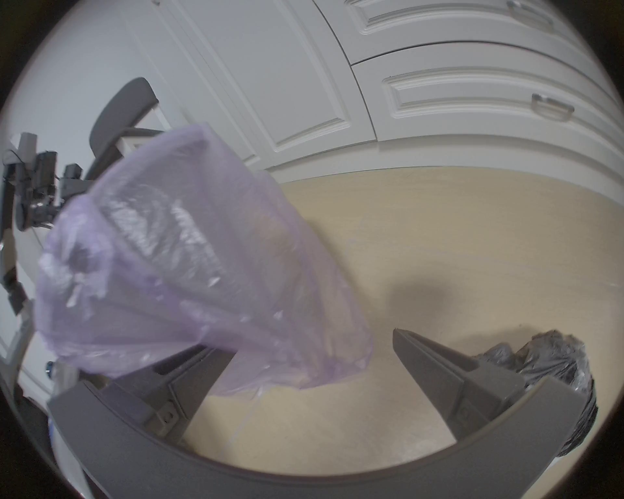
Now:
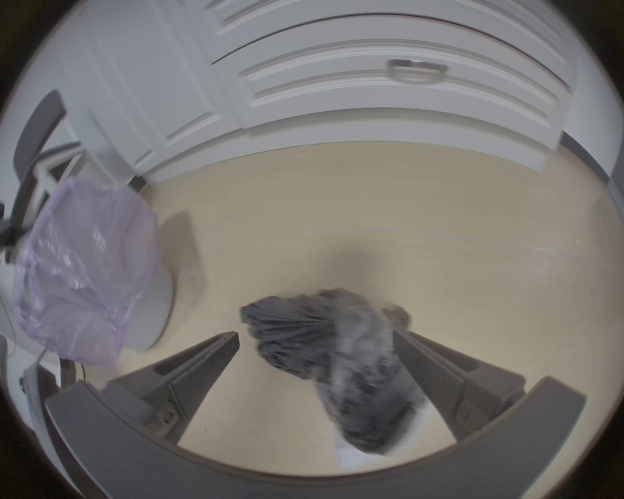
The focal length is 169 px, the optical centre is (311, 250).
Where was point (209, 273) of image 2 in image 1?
[365, 303]
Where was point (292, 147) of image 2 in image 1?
[426, 167]
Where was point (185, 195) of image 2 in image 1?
[299, 205]
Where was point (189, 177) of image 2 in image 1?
[298, 187]
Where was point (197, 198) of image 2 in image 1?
[318, 209]
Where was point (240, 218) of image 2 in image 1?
[397, 239]
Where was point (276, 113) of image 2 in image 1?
[420, 129]
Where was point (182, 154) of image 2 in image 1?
[292, 162]
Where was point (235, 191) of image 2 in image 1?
[375, 208]
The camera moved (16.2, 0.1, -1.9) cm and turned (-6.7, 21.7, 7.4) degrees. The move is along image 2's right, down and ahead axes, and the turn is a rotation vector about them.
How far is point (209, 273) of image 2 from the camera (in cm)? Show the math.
Same point in image 1: (365, 303)
Lens distortion: too large to triangulate
Depth: about 25.0 cm
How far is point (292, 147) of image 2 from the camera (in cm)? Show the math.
Same point in image 1: (426, 167)
Lens distortion: too large to triangulate
Depth: about 40.3 cm
